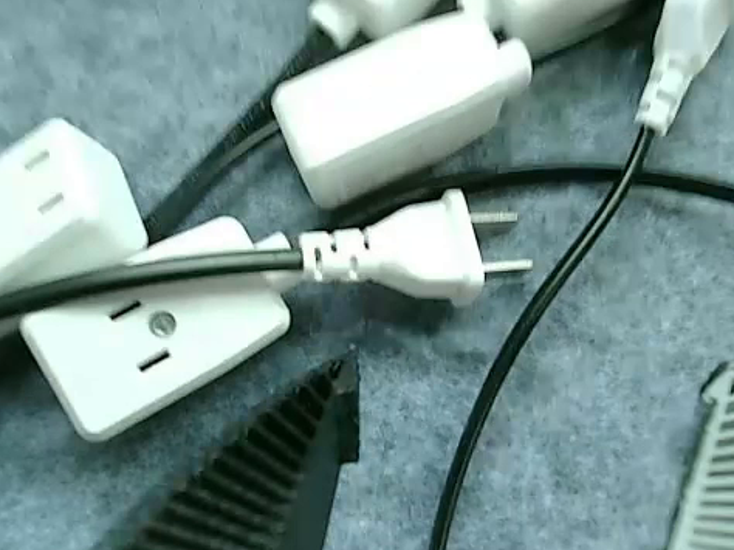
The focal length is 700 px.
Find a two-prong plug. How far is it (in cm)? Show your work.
Position in the image: (421, 253)
Endpoints: (400, 212), (426, 298)
Apparent size = √((426 - 400)² + (298 - 212)²) = 90 px
True size ≈ 1.9 cm
Depth = focal length · true size / apparent size = 700 · 1.9 / 90 = 14.8 cm
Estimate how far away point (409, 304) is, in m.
0.154
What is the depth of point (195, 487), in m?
0.093
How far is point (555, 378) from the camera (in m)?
0.150
